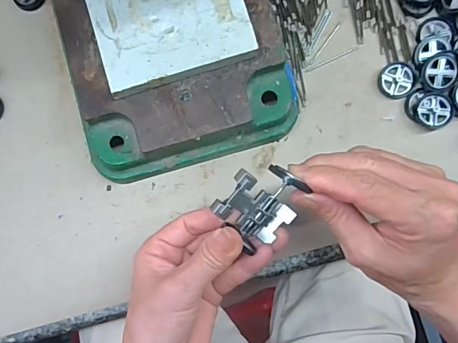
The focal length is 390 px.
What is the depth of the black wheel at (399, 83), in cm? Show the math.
Edge pixels: (377, 80), (417, 80)
Physical size ~ 3.2 cm
Size in the image = 417 - 377 = 40 px
Distance = focal length * physical size / size in the image = 390 * 3.2 / 40 = 31.2 cm
